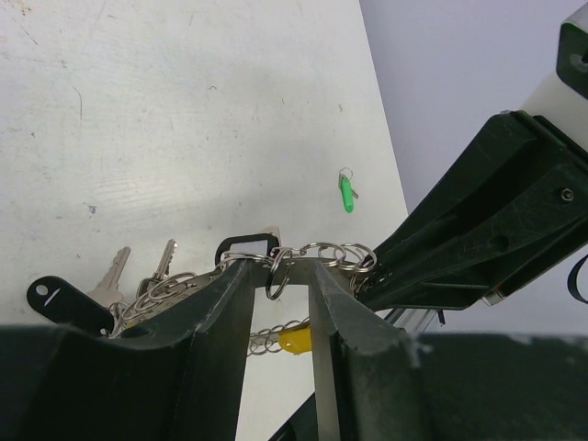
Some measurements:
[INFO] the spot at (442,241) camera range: 8in
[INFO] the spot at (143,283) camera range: 10in
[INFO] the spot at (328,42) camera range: 21in
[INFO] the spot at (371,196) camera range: 22in
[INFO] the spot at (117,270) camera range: 9in
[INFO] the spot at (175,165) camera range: 11in
